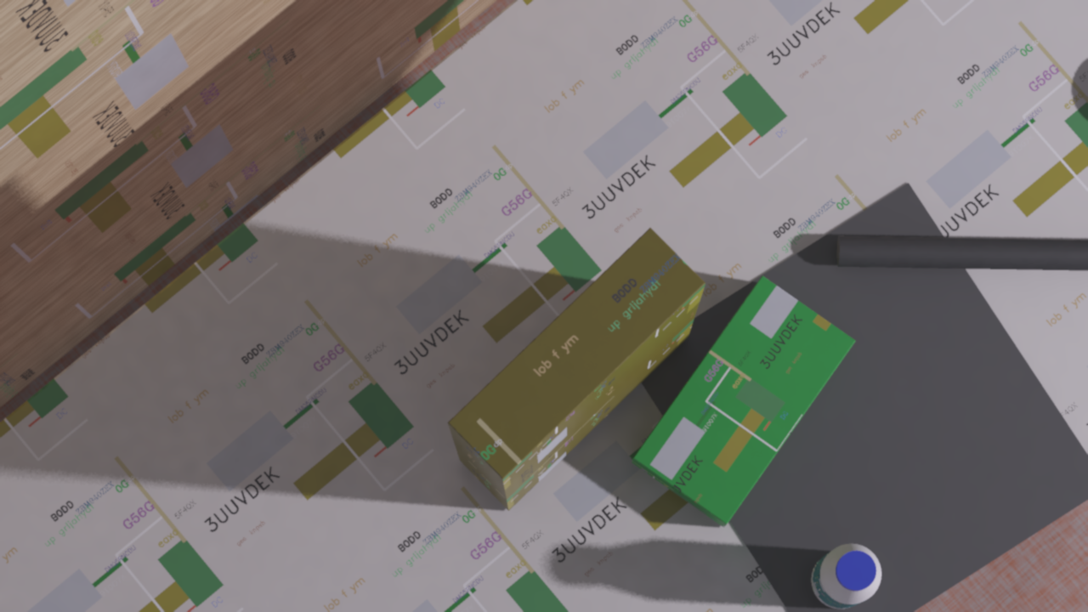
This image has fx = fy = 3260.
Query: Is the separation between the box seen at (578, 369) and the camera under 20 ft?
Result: yep
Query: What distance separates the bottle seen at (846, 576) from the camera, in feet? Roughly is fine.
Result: 8 ft
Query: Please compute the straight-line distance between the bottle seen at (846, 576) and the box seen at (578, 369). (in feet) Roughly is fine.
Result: 1 ft
